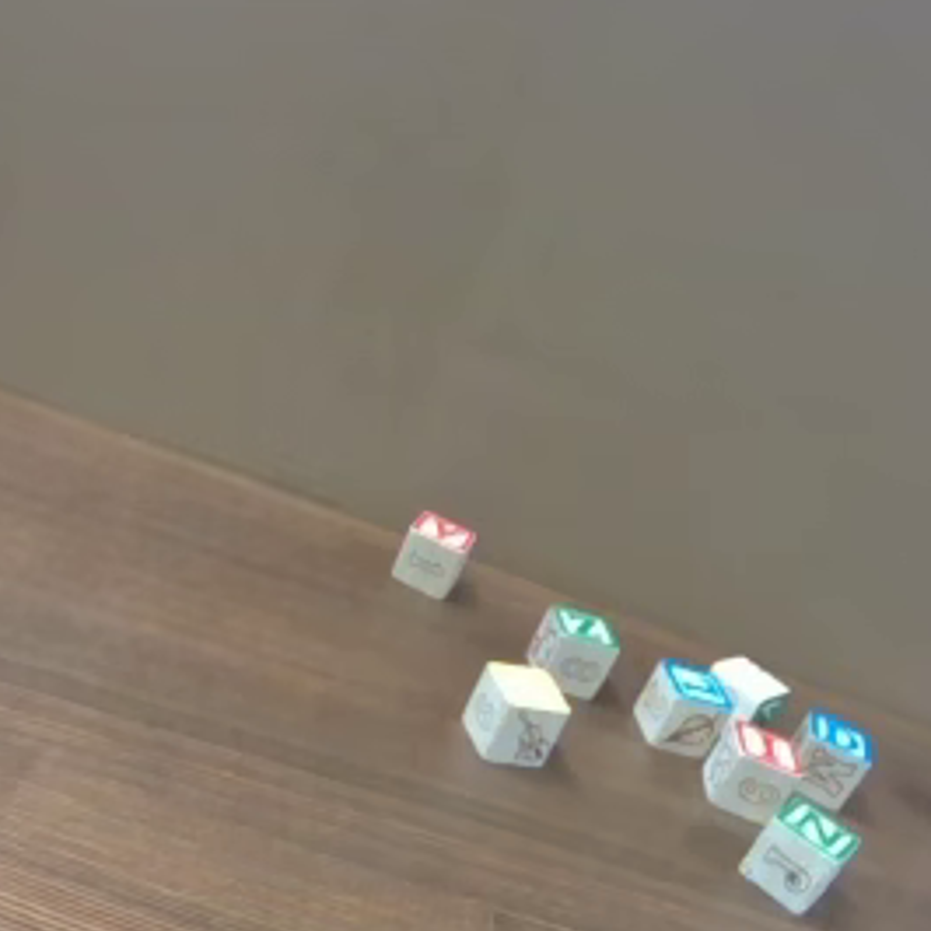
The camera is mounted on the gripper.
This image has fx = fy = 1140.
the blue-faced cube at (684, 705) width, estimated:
3.9cm.
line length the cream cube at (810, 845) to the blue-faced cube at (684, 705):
9.2cm.
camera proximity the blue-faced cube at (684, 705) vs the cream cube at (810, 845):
The cream cube.
